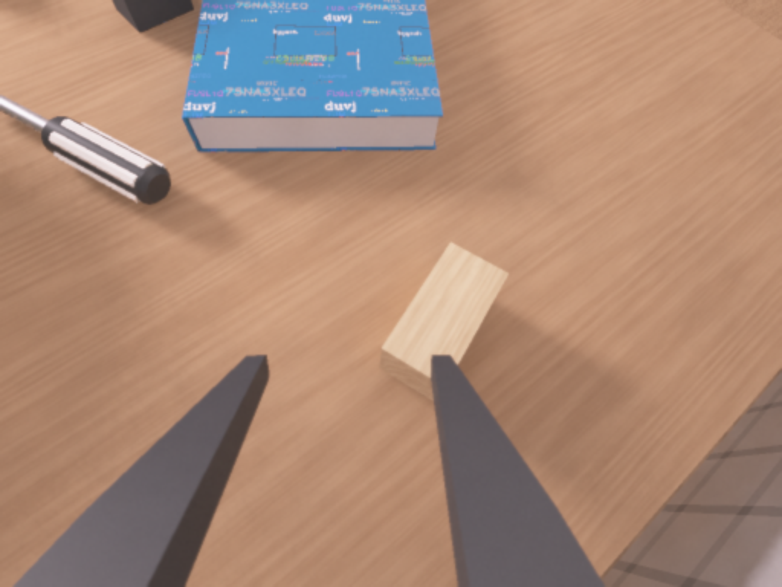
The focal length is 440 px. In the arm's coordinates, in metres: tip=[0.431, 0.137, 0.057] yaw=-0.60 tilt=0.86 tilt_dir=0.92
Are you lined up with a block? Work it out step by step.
Block: pixel (442, 317)
Going straight down, the gripper lands at: (353, 397)
Error right in the picture ≈ 0.036 m
Error up in the picture ≈ 0.028 m
Picture right, in the arm's axes = (cos(yaw), sin(yaw)) = (cos(-0.60), sin(-0.60)) = (0.825, -0.565)
Picture up, in the arm's axes = (-sin(yaw), cos(yaw)) = (0.565, 0.825)
Move = error right * picture right + error up * picture up = 0.036 * (0.825, -0.565) + 0.028 * (0.565, 0.825) = (0.046, 0.003) m
Goal = tip + move = (0.431, 0.137) + (0.046, 0.003) = (0.477, 0.140) m
Distance to move = sqrt(0.046^2 + 0.003^2) = 0.046 m
Lined up (within 0.02 m)? 0.046 >= 0.02, so no
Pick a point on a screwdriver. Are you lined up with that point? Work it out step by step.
Screwdriver: pixel (96, 155)
Going straight down, the gripper lands at: (353, 397)
Error right in the picture ≈ -0.130 m
Error up in the picture ≈ 0.114 m
Picture right, in the arm's axes = (cos(yaw), sin(yaw)) = (cos(-0.60), sin(-0.60)) = (0.825, -0.565)
Picture up, in the arm's axes = (-sin(yaw), cos(yaw)) = (0.565, 0.825)
Move = error right * picture right + error up * picture up = -0.130 * (0.825, -0.565) + 0.114 * (0.565, 0.825) = (-0.043, 0.167) m
Goal = tip + move = (0.431, 0.137) + (-0.043, 0.167) = (0.388, 0.304) m
Distance to move = sqrt((-0.043)^2 + 0.167^2) = 0.172 m
Lined up (within 0.02 m)? 0.172 >= 0.02, so no
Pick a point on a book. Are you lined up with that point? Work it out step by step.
Book: pixel (312, 77)
Going straight down, the gripper lands at: (353, 397)
Error right in the picture ≈ -0.028 m
Error up in the picture ≈ 0.171 m
Picture right, in the arm's axes = (cos(yaw), sin(yaw)) = (cos(-0.60), sin(-0.60)) = (0.825, -0.565)
Picture up, in the arm's axes = (-sin(yaw), cos(yaw)) = (0.565, 0.825)
Move = error right * picture right + error up * picture up = -0.028 * (0.825, -0.565) + 0.171 * (0.565, 0.825) = (0.074, 0.157) m
Goal = tip + move = (0.431, 0.137) + (0.074, 0.157) = (0.505, 0.294) m
Distance to move = sqrt(0.074^2 + 0.157^2) = 0.174 m
Lined up (within 0.02 m)? 0.174 >= 0.02, so no
